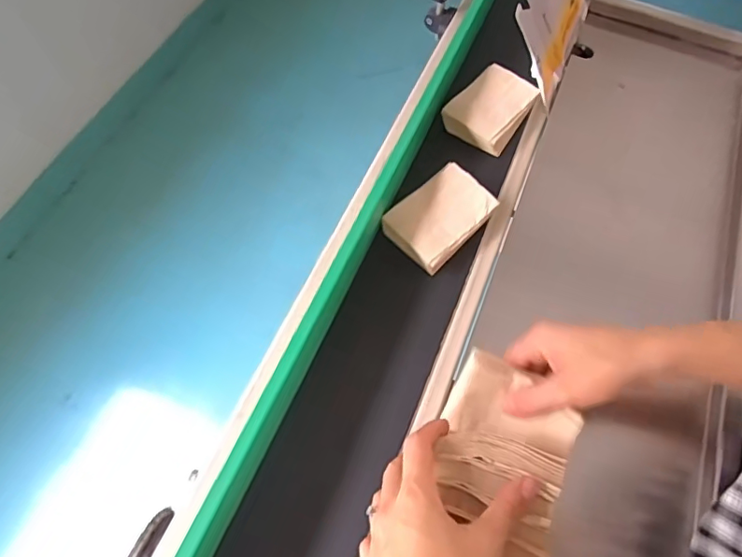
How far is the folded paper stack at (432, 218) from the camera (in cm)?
54.4
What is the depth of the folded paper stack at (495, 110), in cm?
62.4
